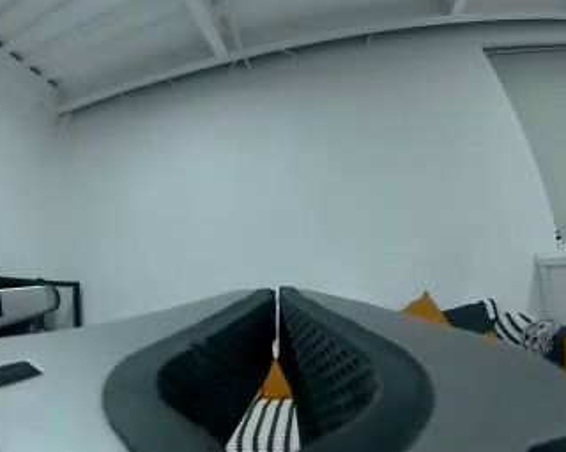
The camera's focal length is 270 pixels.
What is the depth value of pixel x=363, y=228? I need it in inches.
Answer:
69.1 in
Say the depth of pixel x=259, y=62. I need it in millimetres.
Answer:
2031 mm
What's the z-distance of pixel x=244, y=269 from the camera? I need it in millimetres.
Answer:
1854 mm
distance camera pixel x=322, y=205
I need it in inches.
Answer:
71.5 in
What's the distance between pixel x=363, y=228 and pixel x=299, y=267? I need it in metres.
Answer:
0.486 m
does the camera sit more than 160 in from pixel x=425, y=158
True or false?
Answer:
false
